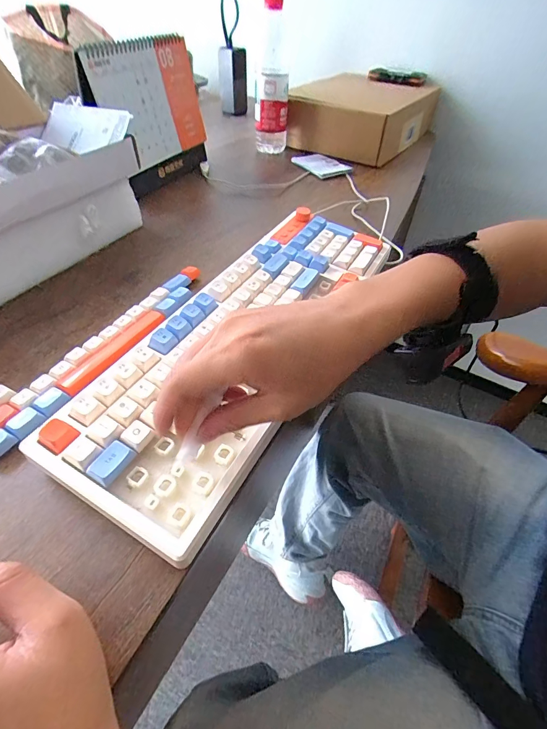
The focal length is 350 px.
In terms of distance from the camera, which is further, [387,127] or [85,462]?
[387,127]

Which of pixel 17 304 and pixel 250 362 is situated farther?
pixel 17 304

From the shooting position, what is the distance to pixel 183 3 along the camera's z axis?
0.951 m

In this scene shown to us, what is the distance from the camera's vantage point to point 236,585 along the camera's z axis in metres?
0.856

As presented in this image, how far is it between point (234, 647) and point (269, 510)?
30.9 centimetres

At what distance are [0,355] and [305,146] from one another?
2.581ft

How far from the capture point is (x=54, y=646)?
5.99 inches

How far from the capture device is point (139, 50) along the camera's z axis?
498mm

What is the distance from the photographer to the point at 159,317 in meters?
0.349

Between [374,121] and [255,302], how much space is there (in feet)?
1.979

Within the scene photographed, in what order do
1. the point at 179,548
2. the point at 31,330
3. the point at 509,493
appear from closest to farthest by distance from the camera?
the point at 179,548 < the point at 31,330 < the point at 509,493

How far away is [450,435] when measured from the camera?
483 mm

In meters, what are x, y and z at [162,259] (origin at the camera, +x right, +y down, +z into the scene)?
(-0.140, -0.132, 0.441)

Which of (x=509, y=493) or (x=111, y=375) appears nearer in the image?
(x=111, y=375)

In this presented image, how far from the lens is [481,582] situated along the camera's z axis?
368mm

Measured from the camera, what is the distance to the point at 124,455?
0.756 feet

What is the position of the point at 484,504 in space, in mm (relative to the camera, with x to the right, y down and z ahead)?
(248, 164, 413)

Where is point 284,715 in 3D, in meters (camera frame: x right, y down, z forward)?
(0.010, 0.326, 0.326)

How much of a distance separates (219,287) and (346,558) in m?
0.808

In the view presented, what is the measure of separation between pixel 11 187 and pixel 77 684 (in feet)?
1.349

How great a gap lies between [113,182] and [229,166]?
36.2 centimetres

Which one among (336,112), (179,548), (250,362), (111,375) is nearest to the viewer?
(250,362)

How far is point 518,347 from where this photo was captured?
44.5 cm
